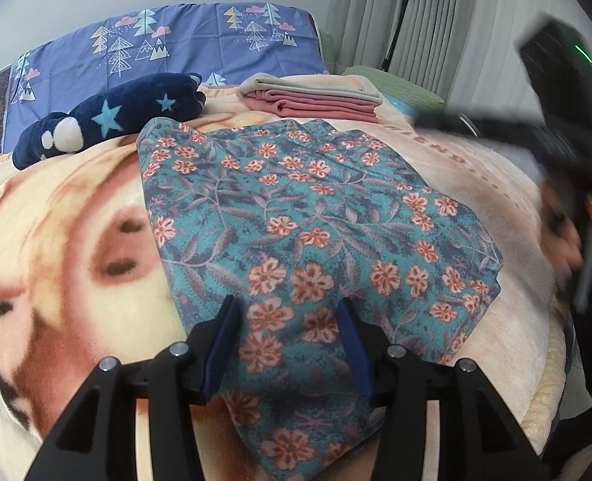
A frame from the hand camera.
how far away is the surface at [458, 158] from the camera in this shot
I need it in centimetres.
34.0
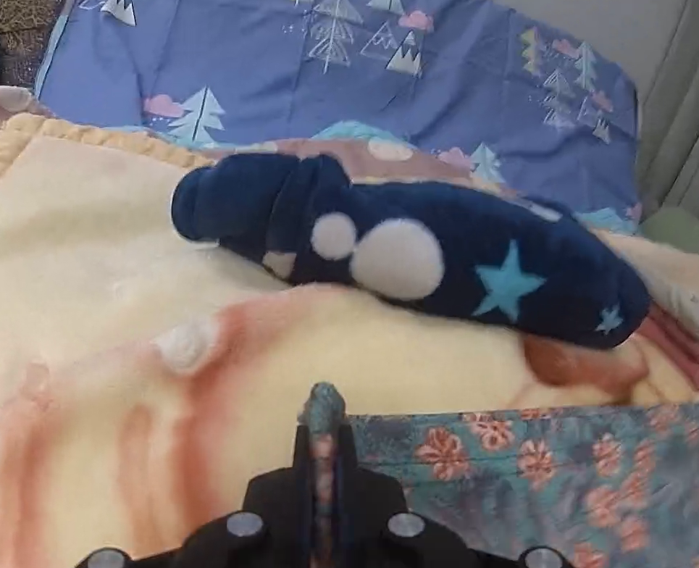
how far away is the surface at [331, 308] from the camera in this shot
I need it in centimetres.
26.5
